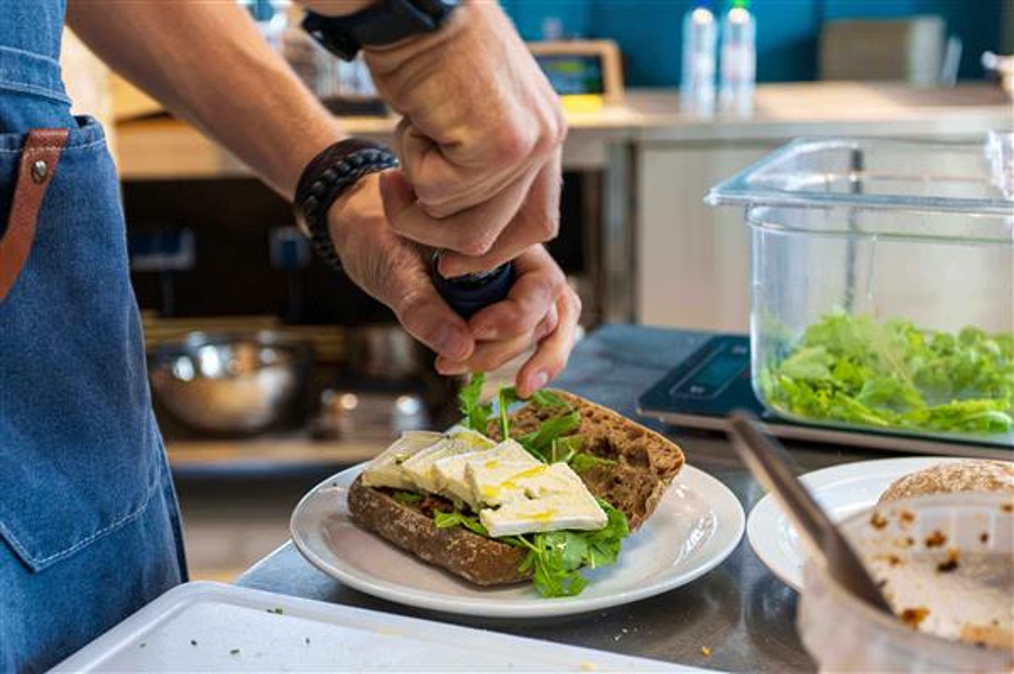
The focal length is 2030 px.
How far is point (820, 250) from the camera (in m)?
1.339
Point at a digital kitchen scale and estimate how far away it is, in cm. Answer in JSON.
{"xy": [735, 389], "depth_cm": 138.1}
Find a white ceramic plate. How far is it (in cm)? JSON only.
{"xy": [423, 585], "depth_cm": 105.0}
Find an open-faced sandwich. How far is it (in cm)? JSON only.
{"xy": [517, 490], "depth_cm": 106.6}
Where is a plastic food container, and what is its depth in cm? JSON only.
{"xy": [883, 286], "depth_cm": 136.6}
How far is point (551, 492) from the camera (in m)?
1.066
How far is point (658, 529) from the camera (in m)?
1.116
